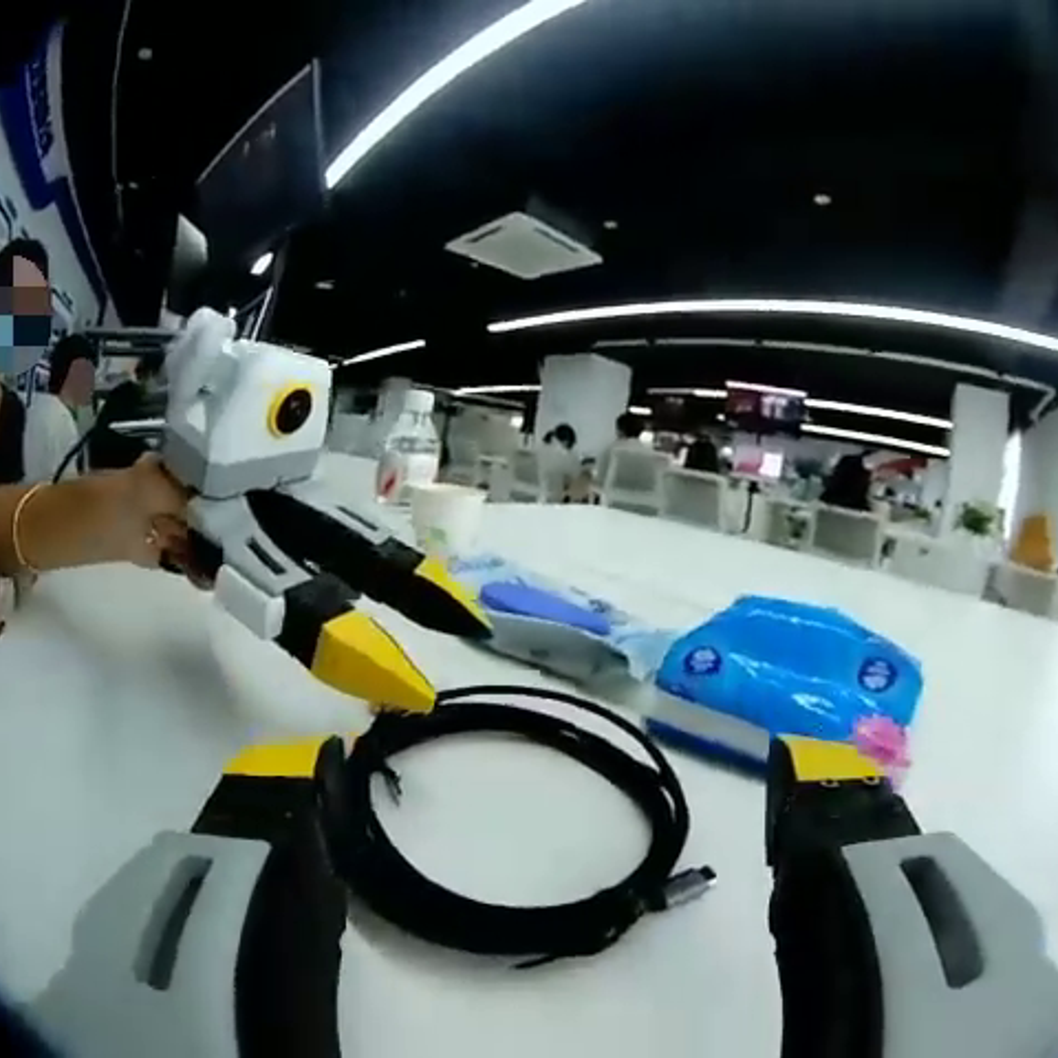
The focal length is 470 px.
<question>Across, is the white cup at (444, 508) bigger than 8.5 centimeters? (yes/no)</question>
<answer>no</answer>
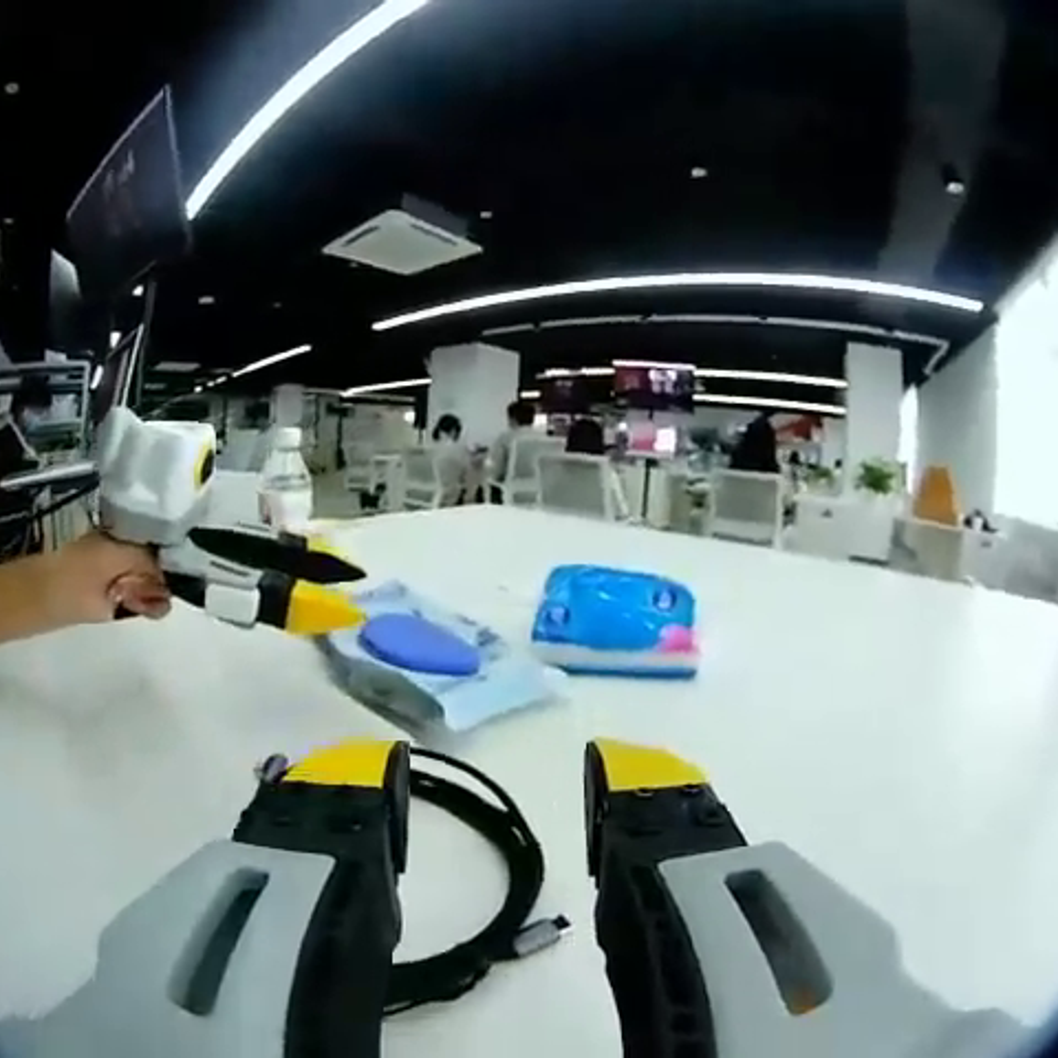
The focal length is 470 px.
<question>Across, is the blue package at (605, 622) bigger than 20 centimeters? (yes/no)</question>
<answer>no</answer>
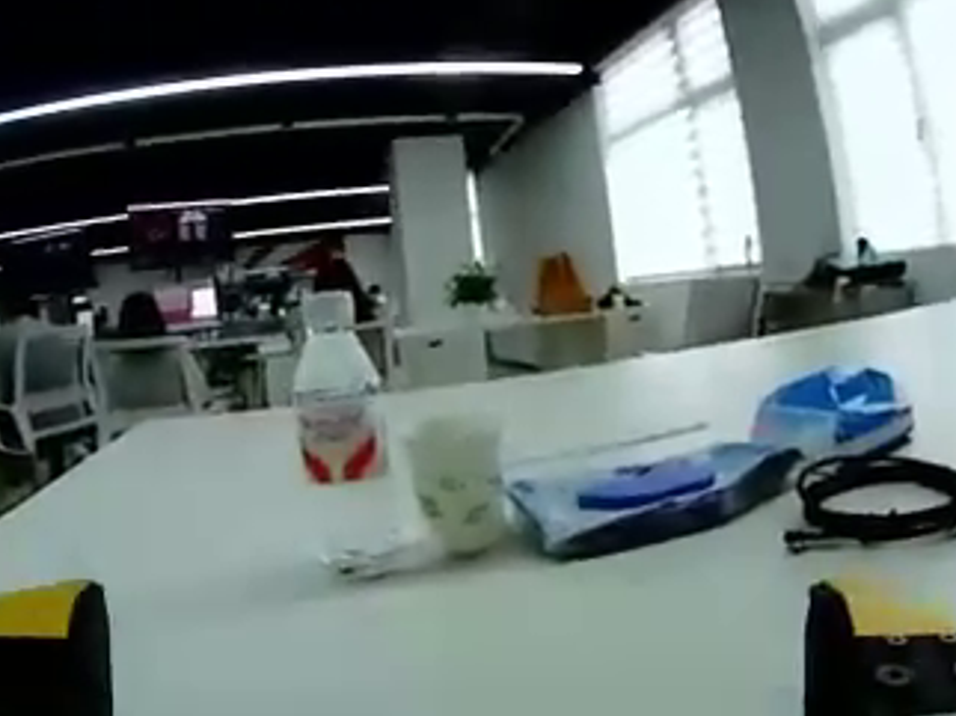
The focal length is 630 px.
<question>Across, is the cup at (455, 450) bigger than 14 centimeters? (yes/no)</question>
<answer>no</answer>
